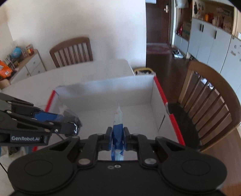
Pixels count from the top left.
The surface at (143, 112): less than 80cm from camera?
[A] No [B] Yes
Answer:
[B] Yes
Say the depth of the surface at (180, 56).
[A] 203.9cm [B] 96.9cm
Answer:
[A] 203.9cm
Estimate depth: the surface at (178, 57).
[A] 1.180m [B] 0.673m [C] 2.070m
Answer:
[C] 2.070m
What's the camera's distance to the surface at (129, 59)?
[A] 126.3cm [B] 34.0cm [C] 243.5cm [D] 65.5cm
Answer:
[A] 126.3cm
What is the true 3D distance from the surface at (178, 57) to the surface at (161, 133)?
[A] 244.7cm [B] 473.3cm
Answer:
[A] 244.7cm
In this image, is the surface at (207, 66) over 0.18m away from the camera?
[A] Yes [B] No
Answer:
[A] Yes
